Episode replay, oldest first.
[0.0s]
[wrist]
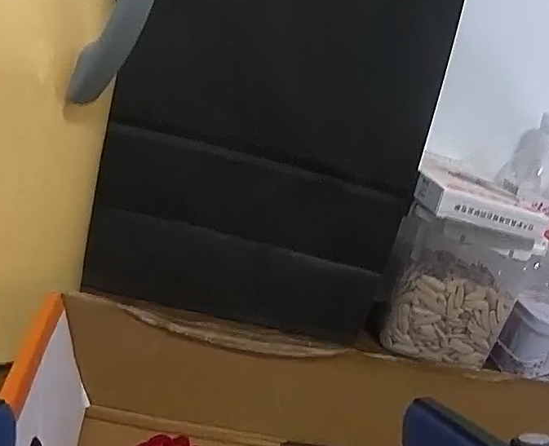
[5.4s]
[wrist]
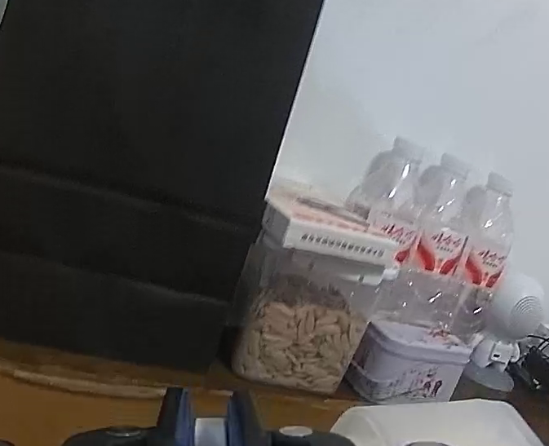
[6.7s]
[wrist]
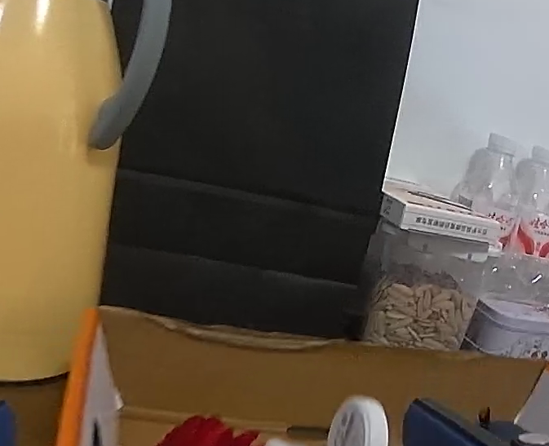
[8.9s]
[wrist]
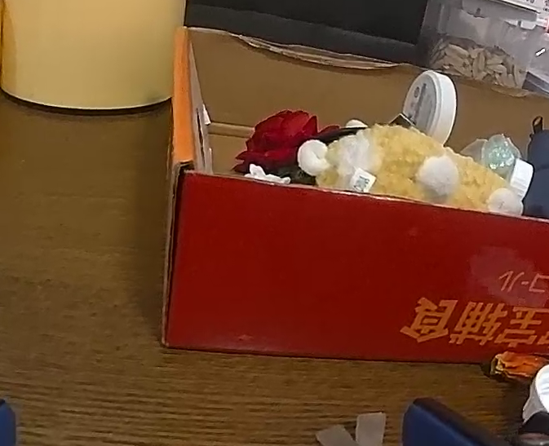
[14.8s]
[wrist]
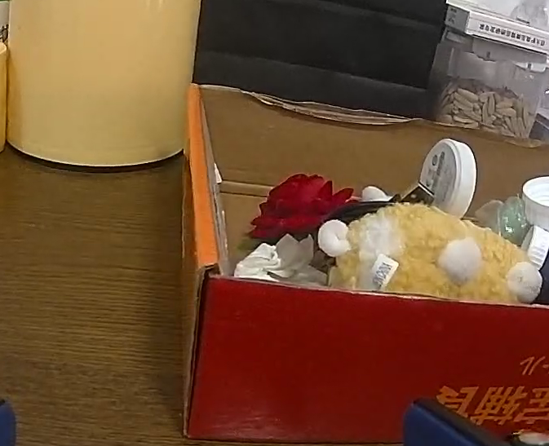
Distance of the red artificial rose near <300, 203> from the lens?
about 32.3 cm
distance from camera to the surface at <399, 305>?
about 18.2 cm
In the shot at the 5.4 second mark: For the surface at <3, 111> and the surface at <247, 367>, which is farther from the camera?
the surface at <247, 367>
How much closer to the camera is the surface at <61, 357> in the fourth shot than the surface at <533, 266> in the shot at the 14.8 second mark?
5.7 cm
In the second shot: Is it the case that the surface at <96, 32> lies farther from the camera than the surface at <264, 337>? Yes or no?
no
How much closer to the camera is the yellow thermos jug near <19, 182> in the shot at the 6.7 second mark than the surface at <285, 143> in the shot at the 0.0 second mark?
10.7 cm
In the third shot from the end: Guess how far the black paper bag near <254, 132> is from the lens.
about 49.6 cm
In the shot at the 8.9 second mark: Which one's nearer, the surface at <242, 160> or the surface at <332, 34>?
the surface at <242, 160>
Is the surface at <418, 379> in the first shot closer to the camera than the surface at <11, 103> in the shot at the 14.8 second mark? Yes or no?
yes
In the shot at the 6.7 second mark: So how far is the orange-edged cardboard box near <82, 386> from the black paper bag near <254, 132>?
about 29.8 cm
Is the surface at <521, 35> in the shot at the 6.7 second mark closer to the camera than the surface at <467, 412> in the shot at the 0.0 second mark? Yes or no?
no
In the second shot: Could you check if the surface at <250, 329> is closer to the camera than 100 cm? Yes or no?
yes
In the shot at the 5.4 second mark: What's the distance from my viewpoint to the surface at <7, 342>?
about 41.3 cm
